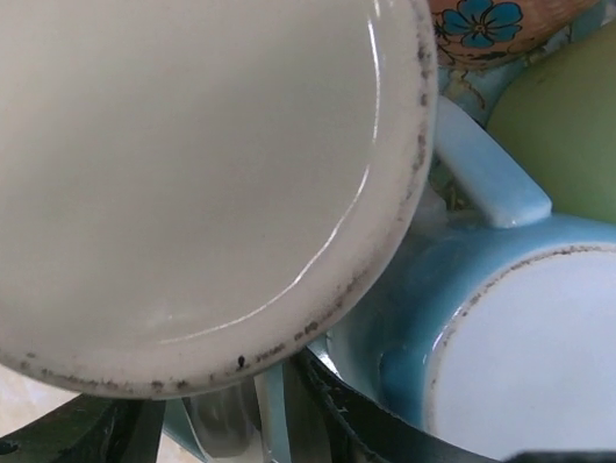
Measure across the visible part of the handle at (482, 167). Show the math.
True size ≈ 1.5 cm
Edges: (461, 188), (501, 149)
Apparent size = √((501 − 461)² + (188 − 149)²) = 56 px
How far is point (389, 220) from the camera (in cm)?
6.1
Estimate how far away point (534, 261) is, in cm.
11.0
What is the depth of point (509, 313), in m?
0.11
